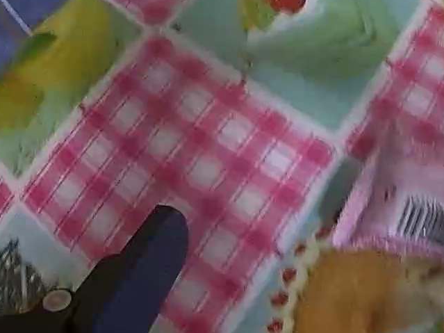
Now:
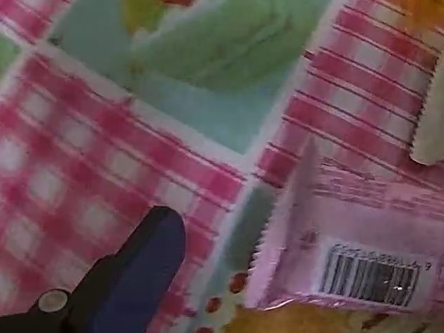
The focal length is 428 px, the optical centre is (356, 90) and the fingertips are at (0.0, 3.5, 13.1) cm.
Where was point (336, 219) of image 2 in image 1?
[412, 177]
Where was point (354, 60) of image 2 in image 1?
[424, 70]
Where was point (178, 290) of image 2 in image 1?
[272, 233]
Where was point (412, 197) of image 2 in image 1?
out of view
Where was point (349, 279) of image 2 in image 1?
[419, 225]
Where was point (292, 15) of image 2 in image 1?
[377, 30]
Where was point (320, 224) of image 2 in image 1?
[399, 181]
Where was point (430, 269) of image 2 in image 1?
out of view
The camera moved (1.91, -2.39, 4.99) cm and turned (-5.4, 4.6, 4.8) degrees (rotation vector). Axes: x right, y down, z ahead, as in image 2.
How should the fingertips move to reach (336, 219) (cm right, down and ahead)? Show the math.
Match in image 1: (412, 177)
Lens distortion: small
Corrected for the turn = (412, 177) rotated by (5.4, -4.6, -4.8) degrees = (382, 132)
Shift in y = 132 - 219 = -87 px
Pixels from centre = 132 - 90 = 42 px
Depth = (focal length × move down - pixels from centre × move ahead) / shift = (428 × (-2.39) - 42 × 4.99) / (-87) = (-1022.92 - 209.58) / (-87) = -1232.5 / (-87) = 14.2 cm
Right of the camera ≈ -0.7 cm
Down from the camera ≈ 4.4 cm
From the fingertips = (right, down, depth) - fingertips = (-0.7, 4.4, 14.2) - (0.0, 3.5, 13.1) = (-0.7, 0.9, 1.1) cm
Would closing now pinch that exact spot? maybe
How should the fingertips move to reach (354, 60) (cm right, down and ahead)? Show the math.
Match in image 1: (424, 70)
Lens distortion: small
Corrected for the turn = (424, 70) rotated by (5.4, -4.6, -4.8) degrees = (386, 25)
Shift in y = 25 - 60 = -35 px
Pixels from centre = 25 - 90 = -65 px
Depth = (focal length × move down - pixels from centre × move ahead) / shift = (428 × (-2.39) - (-65) × 4.99) / (-35) = (-1022.92 - (-324.35)) / (-35) = -698.57 / (-35) = 20.0 cm
Right of the camera = (x - centre x) × depth / focal length = (354 - 356) × 20.0 / 428 = -0.1 cm
Down from the camera = (y - centre y) × depth / focal length = (60 - 90) × 20.0 / 428 = -1.4 cm
From the fingertips = (right, down, depth) - fingertips = (-0.1, -1.4, 20.0) - (0.0, 3.5, 13.1) = (-0.1, -4.9, 6.9) cm
Would closing now pinch that exact spot? no
